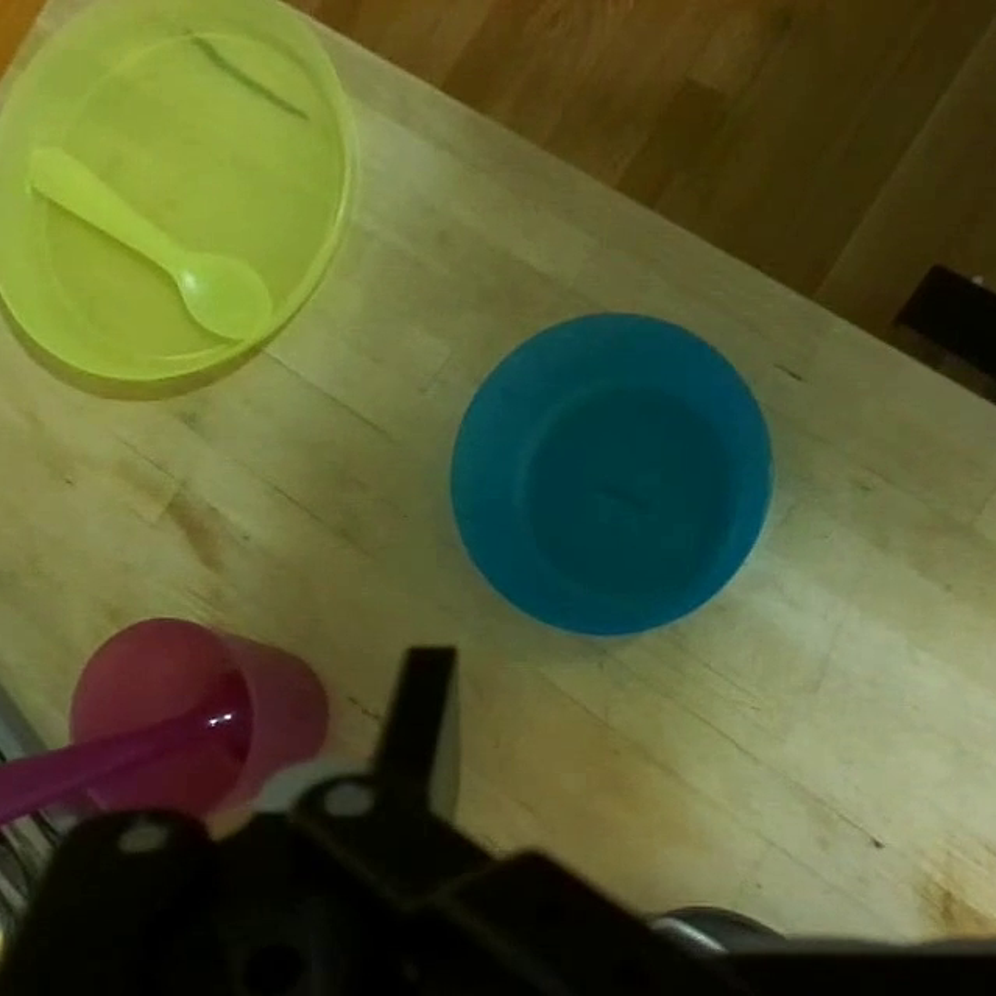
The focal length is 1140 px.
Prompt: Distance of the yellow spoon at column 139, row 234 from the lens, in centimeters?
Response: 52.2cm.

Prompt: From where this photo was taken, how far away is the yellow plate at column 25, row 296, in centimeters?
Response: 53.1cm.

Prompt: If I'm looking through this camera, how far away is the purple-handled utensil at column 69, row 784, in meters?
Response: Maybe 0.406m.

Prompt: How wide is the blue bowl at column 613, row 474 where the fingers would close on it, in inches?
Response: Best guess: 4.7in.

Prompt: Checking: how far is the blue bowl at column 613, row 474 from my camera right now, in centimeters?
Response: It's roughly 46.3cm from the lens.

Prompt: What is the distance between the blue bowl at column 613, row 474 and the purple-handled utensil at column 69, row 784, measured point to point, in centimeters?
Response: The distance is about 23.5cm.

